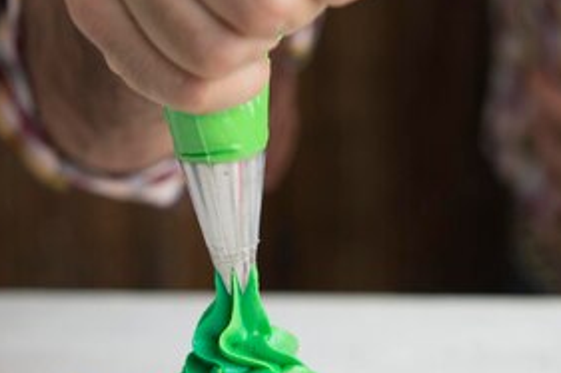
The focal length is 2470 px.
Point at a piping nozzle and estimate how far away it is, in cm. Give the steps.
Pixel: (226, 180)
Edges: (220, 112), (230, 288)
Size in the image = √((230 − 220)² + (288 − 112)²) = 176 px
Actual size ≈ 5.1 cm
Depth = focal length × actual size / size in the image = 2470 × 5.1 / 176 = 71.6 cm
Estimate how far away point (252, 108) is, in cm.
70.6
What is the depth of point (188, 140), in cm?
70.6
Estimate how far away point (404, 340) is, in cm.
96.5
